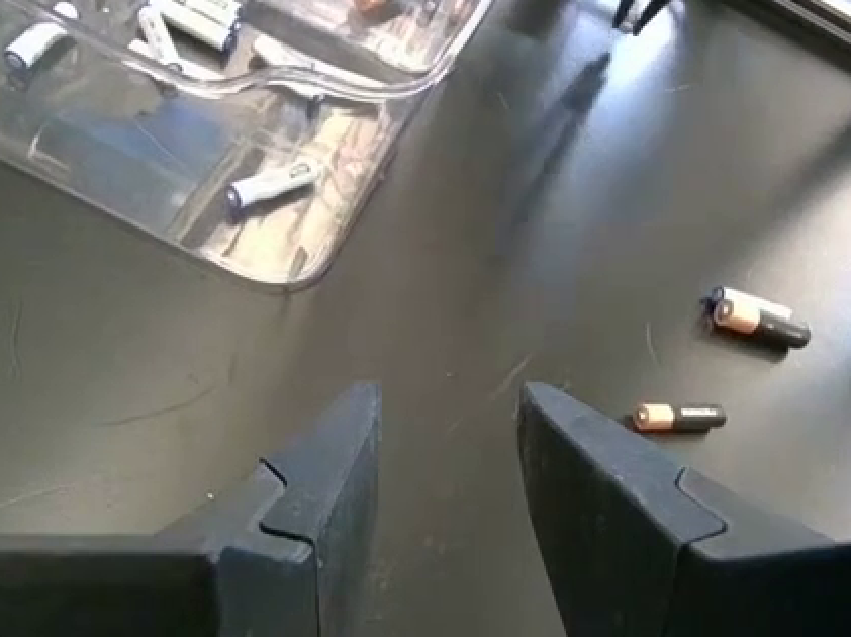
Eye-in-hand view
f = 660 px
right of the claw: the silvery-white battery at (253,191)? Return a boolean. False
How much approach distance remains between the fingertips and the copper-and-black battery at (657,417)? 13.7 cm
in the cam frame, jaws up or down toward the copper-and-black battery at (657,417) Down
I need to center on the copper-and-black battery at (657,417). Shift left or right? Right
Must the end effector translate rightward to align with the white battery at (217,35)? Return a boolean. False
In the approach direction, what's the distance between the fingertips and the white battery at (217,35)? 24.3 cm
